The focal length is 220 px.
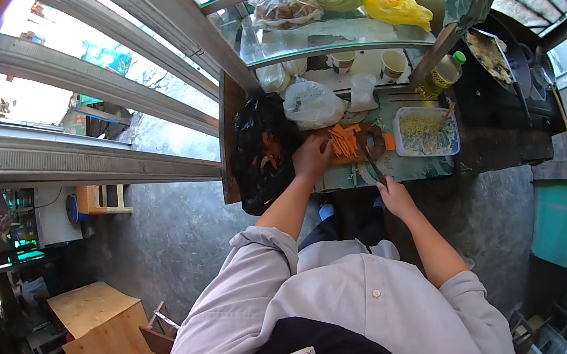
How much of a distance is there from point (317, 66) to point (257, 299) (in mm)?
618

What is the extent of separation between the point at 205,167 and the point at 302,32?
1.572 feet

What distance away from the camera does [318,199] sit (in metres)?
1.327

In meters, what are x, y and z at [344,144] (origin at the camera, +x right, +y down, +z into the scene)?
(0.168, -0.091, 0.577)

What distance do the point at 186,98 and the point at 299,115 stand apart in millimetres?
1522

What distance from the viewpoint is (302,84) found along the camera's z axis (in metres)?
0.513

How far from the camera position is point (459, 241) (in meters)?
1.136

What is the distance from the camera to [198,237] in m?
1.535

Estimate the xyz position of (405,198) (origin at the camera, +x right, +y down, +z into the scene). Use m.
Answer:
(0.283, 0.050, 0.445)

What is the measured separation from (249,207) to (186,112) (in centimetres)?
28.9

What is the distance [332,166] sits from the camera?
0.604 meters

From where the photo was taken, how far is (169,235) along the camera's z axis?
1.582 metres

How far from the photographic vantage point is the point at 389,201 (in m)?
0.462

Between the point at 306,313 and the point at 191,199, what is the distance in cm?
152.7

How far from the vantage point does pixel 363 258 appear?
11.60 inches

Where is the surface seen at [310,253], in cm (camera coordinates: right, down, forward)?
(6.1, 17.4, 46.6)

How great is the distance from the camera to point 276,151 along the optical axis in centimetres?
61.6

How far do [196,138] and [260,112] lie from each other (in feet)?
3.923
